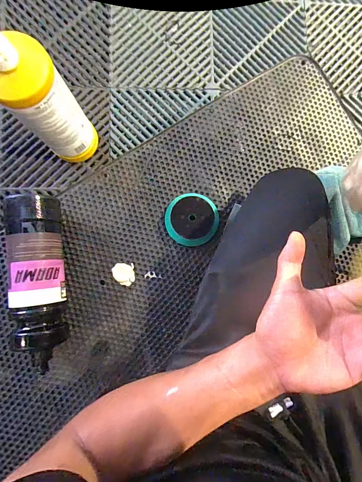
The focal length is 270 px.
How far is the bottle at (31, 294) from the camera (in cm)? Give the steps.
Opposite edges: (30, 193), (42, 373)
Physical size ≈ 29.3 cm
Apparent size = √((42 − 30)² + (373 − 193)²) = 180 px
Depth = focal length × physical size / apparent size = 270 × 29.3 / 180 = 44.0 cm
